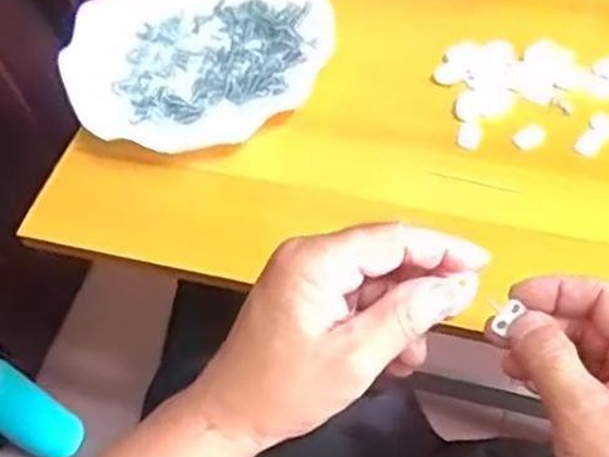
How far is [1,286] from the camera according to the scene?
920 mm

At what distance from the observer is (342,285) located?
34.5cm

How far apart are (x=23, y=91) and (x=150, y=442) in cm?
71.5

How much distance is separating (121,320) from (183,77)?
501 mm

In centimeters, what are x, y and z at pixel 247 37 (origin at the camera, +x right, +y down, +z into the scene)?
(-3.8, -13.5, 59.6)

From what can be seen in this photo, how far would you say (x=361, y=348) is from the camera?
1.087 ft

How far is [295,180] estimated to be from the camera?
1.766 feet

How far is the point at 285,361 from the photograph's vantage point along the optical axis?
330mm

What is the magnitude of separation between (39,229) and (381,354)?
29.9 centimetres

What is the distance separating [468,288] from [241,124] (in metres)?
0.253

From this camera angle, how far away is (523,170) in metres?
0.499

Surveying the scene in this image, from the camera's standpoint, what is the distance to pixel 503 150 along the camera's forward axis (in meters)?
0.508

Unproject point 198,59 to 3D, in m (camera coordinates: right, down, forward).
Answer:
(-0.072, -0.119, 0.599)

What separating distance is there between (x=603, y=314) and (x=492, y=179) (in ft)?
0.582

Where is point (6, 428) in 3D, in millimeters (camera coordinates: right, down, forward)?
(-308, 213, 867)

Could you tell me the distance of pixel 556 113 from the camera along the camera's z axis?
0.515 metres

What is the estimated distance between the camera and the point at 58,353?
105.6 cm
